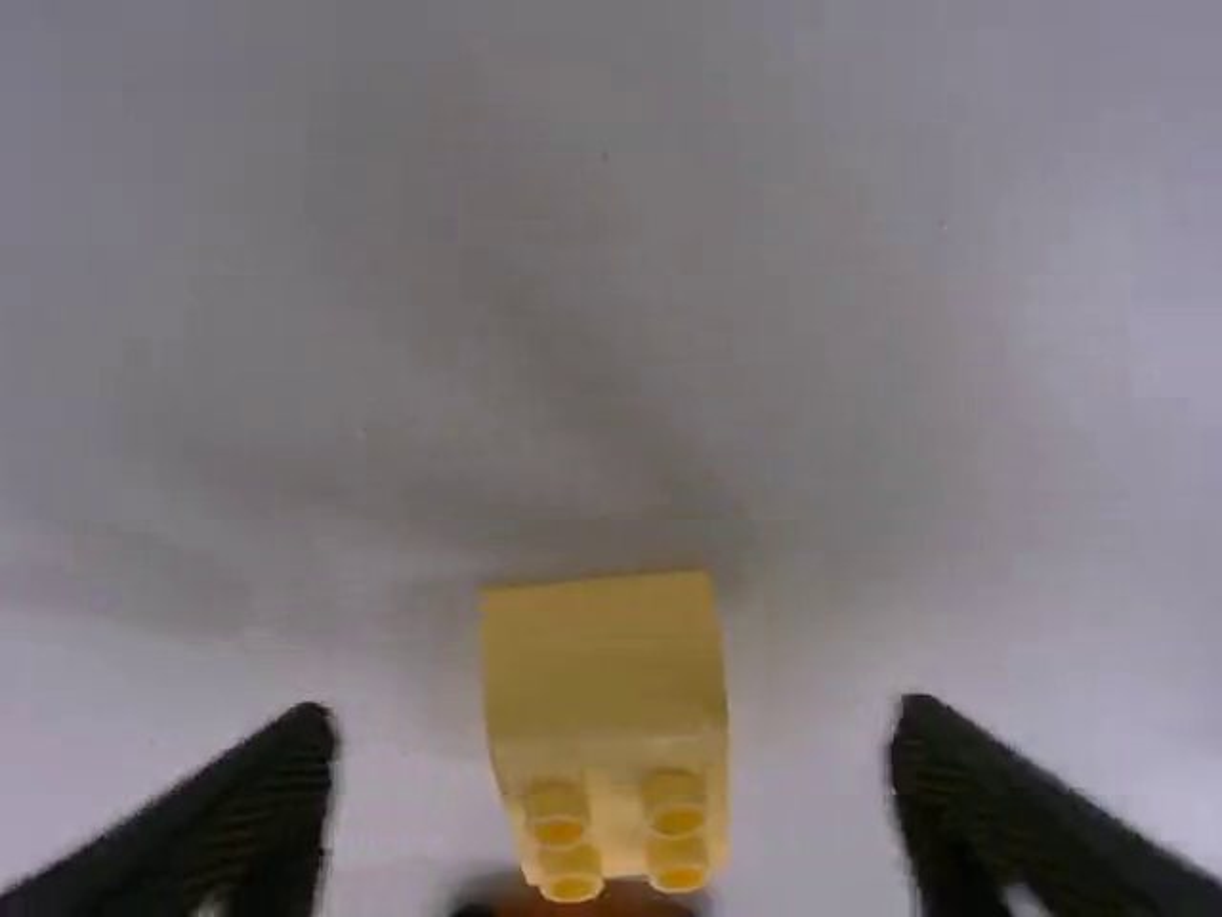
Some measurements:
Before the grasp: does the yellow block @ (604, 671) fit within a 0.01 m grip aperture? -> No
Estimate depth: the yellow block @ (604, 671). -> 95 mm
